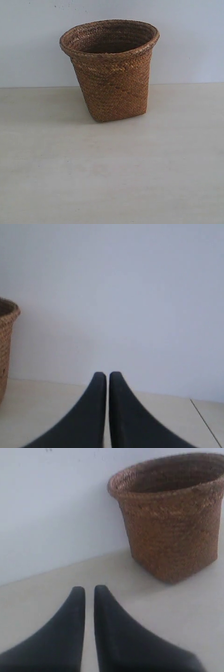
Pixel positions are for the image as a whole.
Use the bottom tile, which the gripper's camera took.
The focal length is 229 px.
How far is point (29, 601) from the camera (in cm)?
59.7
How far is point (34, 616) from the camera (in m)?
0.55
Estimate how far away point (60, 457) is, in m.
0.56
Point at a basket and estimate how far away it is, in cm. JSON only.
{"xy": [174, 518], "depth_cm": 44.2}
